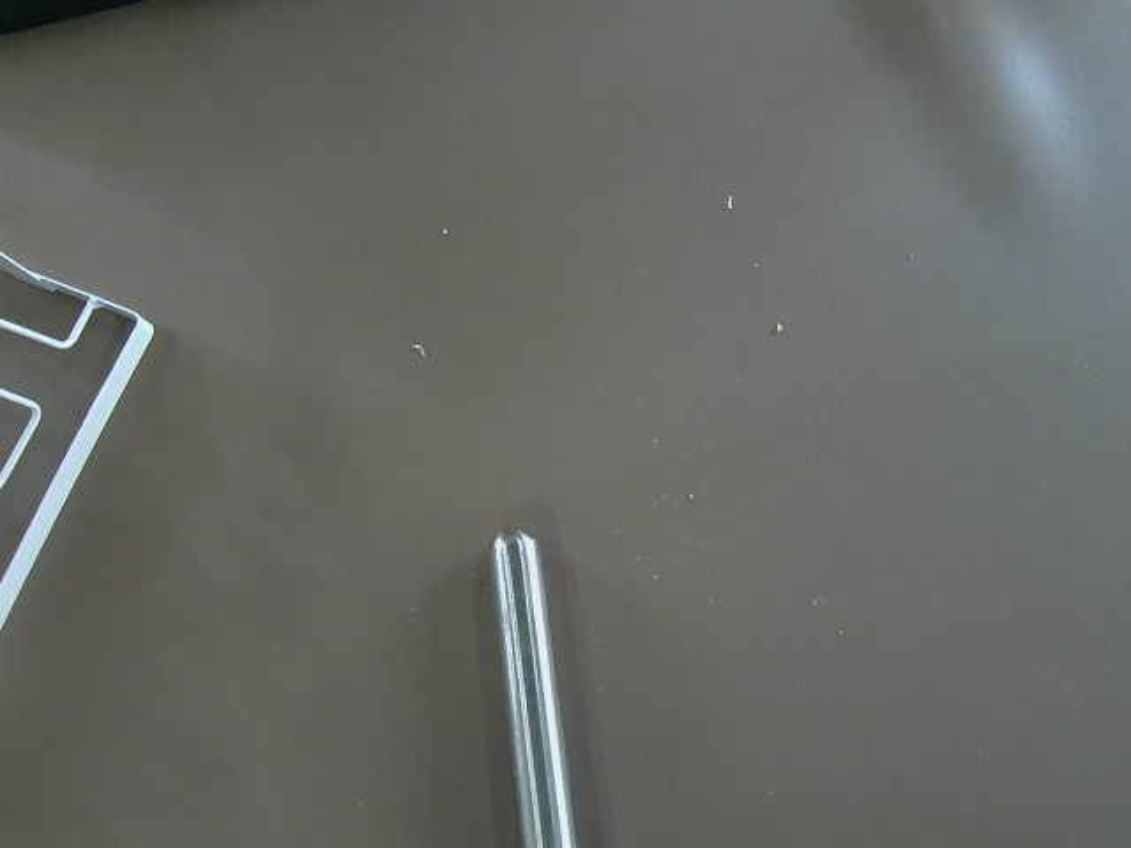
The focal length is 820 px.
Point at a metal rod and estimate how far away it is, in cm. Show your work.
Position in the image: (520, 592)
Edge pixels: (508, 692), (556, 687)
Apparent size = √((556 - 508)² + (692 - 687)²) = 48 px
True size ≈ 2.1 cm
Depth = focal length · true size / apparent size = 820 · 2.1 / 48 = 35.9 cm
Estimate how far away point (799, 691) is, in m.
0.37
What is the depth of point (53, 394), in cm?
38.4
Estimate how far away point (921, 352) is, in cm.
41.0
